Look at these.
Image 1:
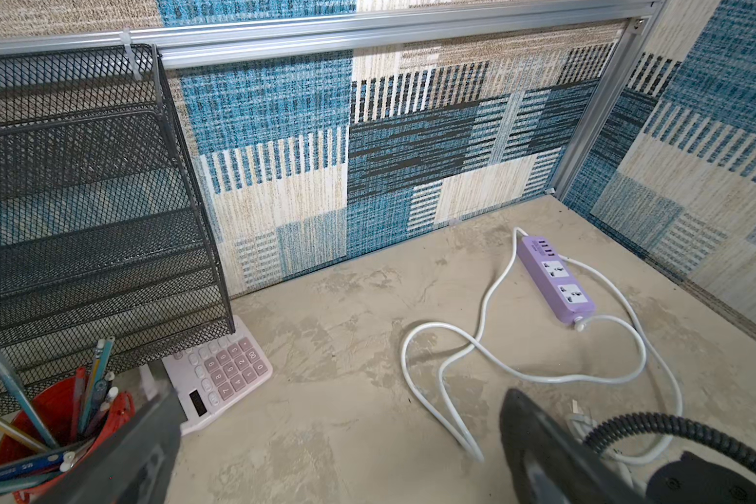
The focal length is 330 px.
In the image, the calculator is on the left.
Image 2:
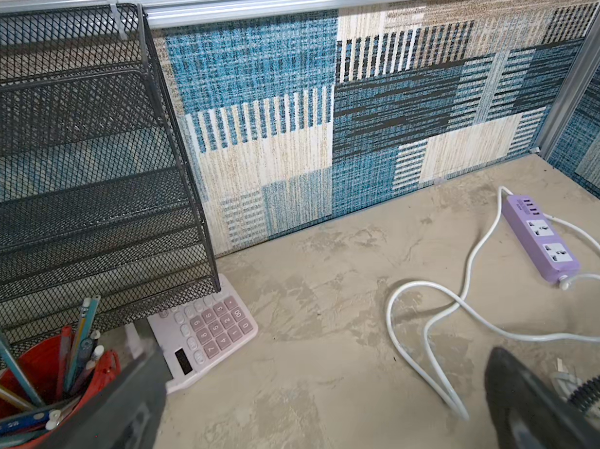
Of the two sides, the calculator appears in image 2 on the left.
